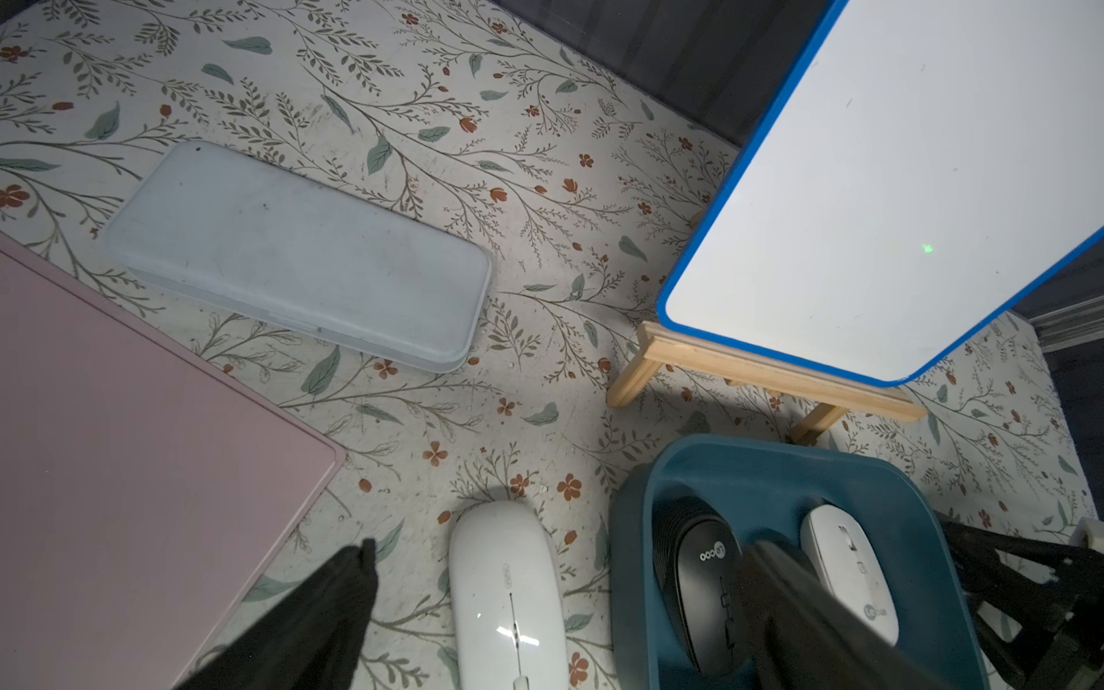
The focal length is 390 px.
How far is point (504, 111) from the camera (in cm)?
37.6
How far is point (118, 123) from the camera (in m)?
0.256
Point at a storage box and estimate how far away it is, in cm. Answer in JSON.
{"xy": [777, 457], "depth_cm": 26.8}
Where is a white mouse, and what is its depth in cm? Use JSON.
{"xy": [508, 597], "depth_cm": 20.4}
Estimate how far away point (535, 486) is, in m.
0.261
